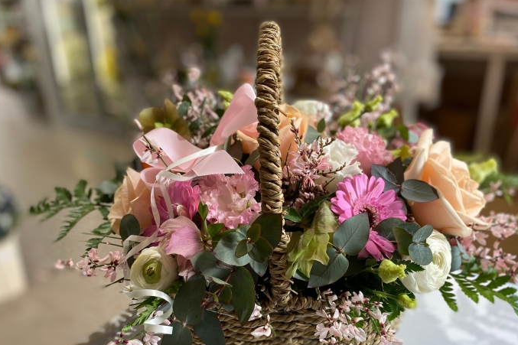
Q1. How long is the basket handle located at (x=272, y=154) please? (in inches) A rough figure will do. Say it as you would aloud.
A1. nine inches

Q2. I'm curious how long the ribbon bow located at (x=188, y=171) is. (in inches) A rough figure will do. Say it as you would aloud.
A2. nine inches

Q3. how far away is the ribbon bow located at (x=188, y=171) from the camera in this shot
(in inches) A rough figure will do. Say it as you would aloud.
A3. twenty inches

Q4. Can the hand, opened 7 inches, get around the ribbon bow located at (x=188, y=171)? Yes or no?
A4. yes

